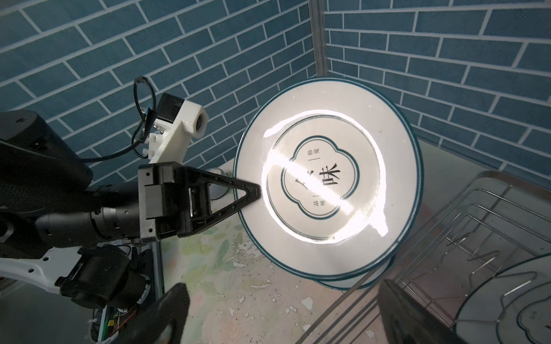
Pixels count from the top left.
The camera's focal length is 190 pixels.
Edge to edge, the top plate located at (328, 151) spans 14 cm.
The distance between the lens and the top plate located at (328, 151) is 18 cm.
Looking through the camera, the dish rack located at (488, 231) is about 34 cm away.
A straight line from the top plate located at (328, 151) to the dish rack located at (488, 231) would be 38 cm long.
